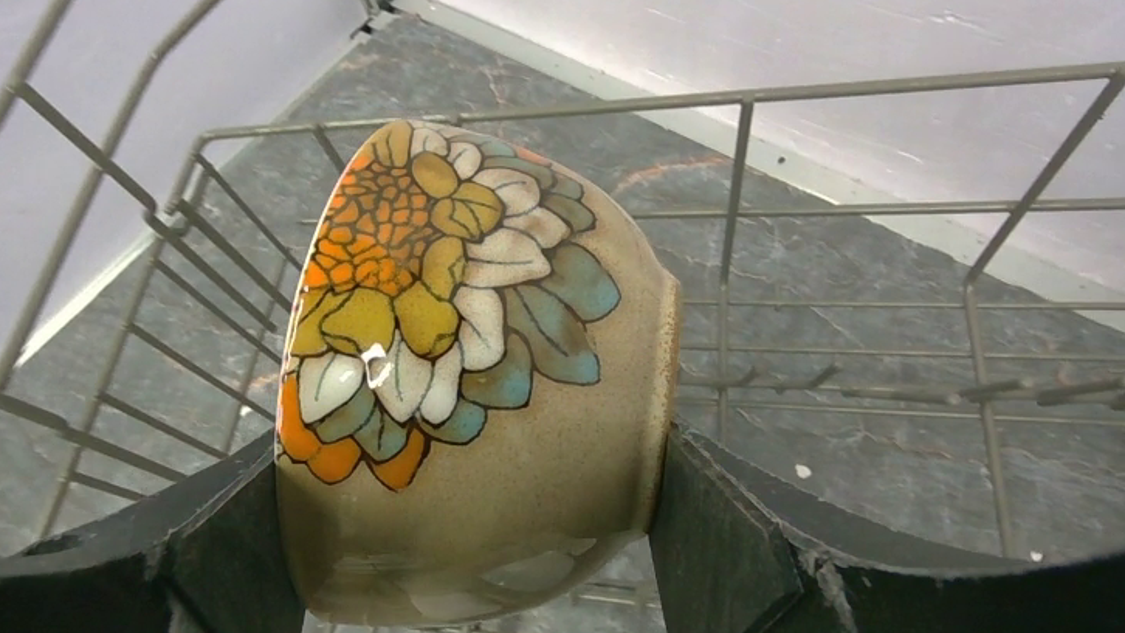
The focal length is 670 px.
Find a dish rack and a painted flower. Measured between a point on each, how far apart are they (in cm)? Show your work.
Dish rack: pixel (770, 377), depth ≈ 35.3 cm
Painted flower: pixel (454, 292), depth ≈ 10.8 cm
Offset across the image ≈ 15.6 cm
Depth offset = 35.3 - 10.8 = 24.5 cm
Straight-line distance = √(offset across the image² + depth offset²) = √(15.6² + 24.5²) = 29.0 cm
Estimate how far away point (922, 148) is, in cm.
36.7
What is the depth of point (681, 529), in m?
0.116
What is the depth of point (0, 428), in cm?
46.8
